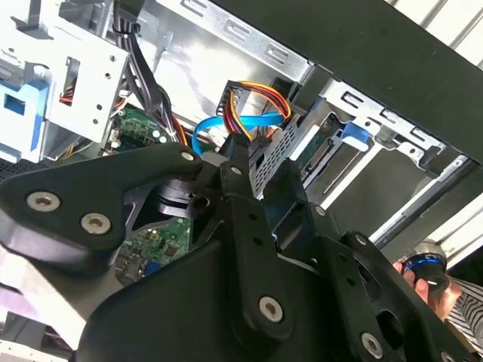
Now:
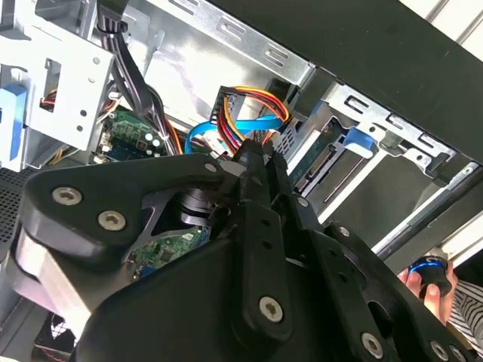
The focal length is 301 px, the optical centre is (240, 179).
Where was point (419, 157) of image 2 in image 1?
[412, 151]
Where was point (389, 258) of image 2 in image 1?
[384, 247]
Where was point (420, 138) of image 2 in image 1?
[412, 132]
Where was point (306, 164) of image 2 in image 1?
[305, 157]
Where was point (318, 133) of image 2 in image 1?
[317, 127]
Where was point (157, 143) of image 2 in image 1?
[164, 140]
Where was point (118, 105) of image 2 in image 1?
[127, 103]
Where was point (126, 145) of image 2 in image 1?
[134, 141]
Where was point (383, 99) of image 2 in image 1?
[377, 95]
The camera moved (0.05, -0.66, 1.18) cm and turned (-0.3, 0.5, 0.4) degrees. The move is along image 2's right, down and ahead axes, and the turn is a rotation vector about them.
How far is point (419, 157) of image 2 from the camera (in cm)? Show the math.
Match in image 1: (412, 151)
Lens distortion: small
Without the rotation = (412, 151) rotated by (0.3, -0.5, -0.4) degrees = (408, 148)
Shift in x = 408 - 419 = -11 px
Pixels from centre = 408 - 240 = 168 px
Depth = (focal length * move right - pixels from centre * move ahead) / shift = (301 * 0.05 - 168 * 1.18) / (-11) = (15.05 - 198.24) / (-11) = -183.19 / (-11) = 16.7 cm
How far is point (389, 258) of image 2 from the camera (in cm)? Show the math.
Match in image 1: (384, 247)
Lens distortion: small
Without the rotation = (384, 247) rotated by (0.3, -0.5, -0.4) degrees = (381, 244)
Shift in y = 244 - 258 = -14 px
Pixels from centre = 244 - 179 = 65 px
Depth = (focal length * move down - pixels from centre * move ahead) / shift = (301 * (-0.66) - 65 * 1.18) / (-14) = (-198.66 - 76.7) / (-14) = -275.36 / (-14) = 19.7 cm
